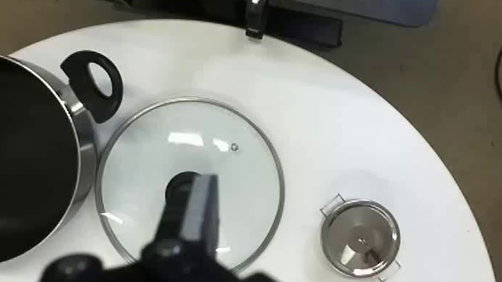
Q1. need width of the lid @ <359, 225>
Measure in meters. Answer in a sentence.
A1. Side to side, the width of the lid @ <359, 225> is about 0.095 m.

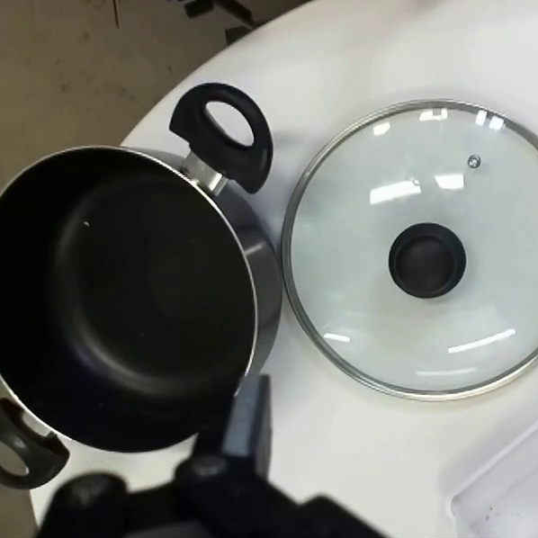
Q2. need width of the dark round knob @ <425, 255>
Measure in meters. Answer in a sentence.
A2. Side to side, the width of the dark round knob @ <425, 255> is about 0.059 m.

